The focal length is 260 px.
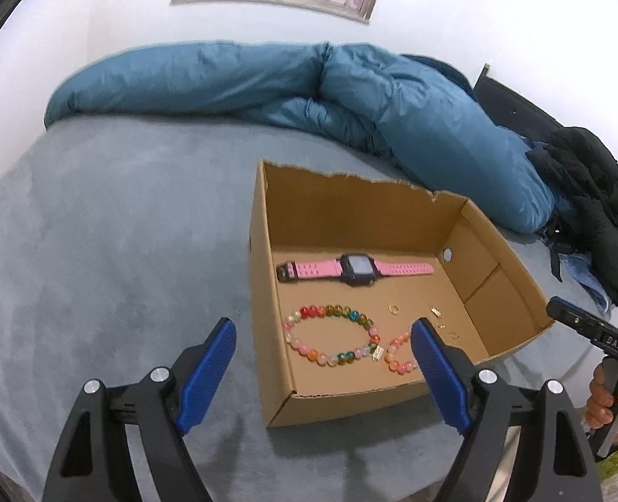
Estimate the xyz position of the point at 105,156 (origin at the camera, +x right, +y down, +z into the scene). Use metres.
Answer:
(-0.407, -0.188, 0.380)

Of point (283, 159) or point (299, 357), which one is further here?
point (283, 159)

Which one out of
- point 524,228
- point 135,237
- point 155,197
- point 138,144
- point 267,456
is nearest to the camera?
point 267,456

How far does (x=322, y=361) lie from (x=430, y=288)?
0.654ft

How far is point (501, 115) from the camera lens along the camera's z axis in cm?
105.9

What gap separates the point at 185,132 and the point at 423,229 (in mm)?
545

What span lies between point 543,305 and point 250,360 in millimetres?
324

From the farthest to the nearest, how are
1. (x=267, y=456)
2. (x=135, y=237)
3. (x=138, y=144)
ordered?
(x=138, y=144)
(x=135, y=237)
(x=267, y=456)

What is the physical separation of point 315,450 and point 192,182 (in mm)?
398

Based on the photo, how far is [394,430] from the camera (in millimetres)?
191

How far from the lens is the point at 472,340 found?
289 mm

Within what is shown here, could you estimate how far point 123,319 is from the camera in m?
0.204

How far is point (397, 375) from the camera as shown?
9.31 inches

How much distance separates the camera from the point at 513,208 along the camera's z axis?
47.3 centimetres

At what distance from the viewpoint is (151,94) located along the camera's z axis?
479mm

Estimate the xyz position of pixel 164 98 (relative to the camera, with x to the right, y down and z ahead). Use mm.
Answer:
(-360, -375, 498)

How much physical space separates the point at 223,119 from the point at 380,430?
71.7 centimetres

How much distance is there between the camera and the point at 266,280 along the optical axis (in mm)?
156

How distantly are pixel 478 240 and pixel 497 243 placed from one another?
35 millimetres

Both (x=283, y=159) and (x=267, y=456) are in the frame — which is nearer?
(x=267, y=456)

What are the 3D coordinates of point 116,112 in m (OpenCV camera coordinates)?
(-0.550, -0.394, 0.517)

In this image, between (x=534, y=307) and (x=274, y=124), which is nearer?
(x=534, y=307)

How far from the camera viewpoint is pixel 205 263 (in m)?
0.284
